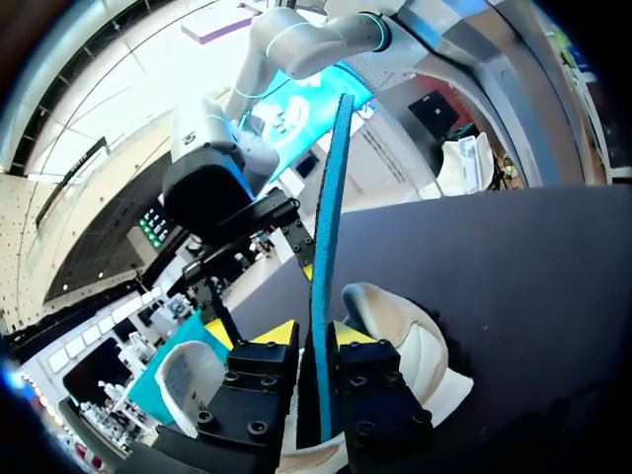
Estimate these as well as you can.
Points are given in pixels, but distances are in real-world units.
distance from point [475, 143] to point [250, 222] - 1385 mm
distance point [351, 365] to point [268, 215] - 145 mm
closest to lens, point [348, 90] or point [268, 215] - Point [268, 215]
point [145, 300] depth value - 5275 mm
farther of point [351, 365] and point [475, 143] - Point [475, 143]
